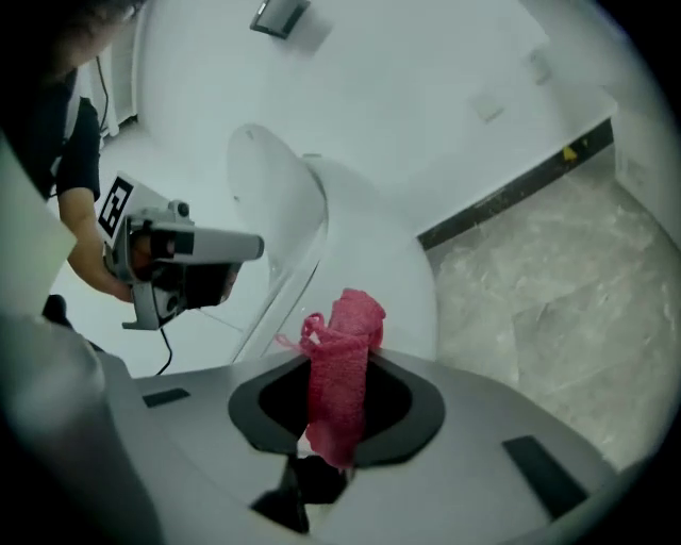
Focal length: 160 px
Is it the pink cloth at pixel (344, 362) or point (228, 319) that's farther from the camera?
point (228, 319)
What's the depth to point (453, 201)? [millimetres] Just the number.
513
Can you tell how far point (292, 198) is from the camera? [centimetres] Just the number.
35.1
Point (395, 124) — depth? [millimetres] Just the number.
408
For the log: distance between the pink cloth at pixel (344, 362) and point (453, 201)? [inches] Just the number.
26.7
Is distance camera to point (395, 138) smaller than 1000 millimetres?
Yes.
